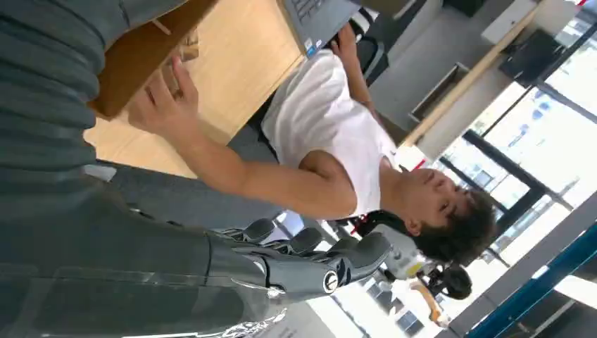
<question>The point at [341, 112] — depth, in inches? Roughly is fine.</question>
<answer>~33 in.</answer>
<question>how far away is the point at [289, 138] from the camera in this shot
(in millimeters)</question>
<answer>~853 mm.</answer>
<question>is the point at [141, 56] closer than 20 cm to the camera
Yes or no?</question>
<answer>No.</answer>
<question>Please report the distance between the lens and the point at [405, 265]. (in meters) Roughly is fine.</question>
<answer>~1.77 m.</answer>
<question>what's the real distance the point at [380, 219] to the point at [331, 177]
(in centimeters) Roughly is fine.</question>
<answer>~120 cm.</answer>
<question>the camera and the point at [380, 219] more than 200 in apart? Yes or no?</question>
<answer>No.</answer>
